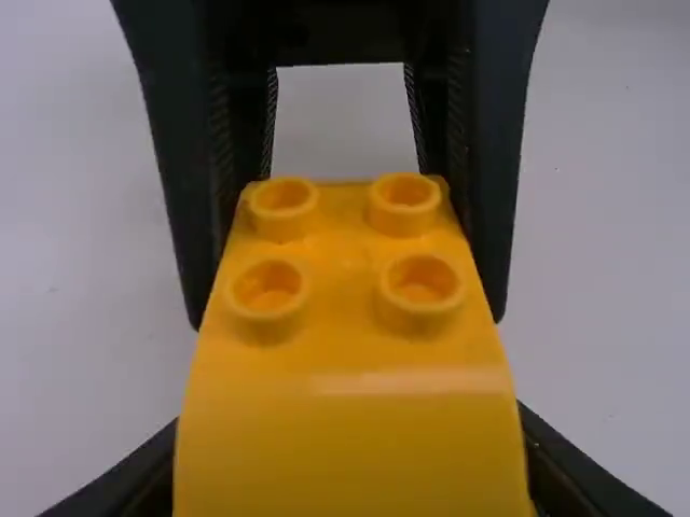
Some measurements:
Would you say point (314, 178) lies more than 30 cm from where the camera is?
no

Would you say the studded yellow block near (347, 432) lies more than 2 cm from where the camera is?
yes

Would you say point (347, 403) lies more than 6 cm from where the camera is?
no

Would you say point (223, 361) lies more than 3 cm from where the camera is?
yes

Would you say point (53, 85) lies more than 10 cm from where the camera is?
yes

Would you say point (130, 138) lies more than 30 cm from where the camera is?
no

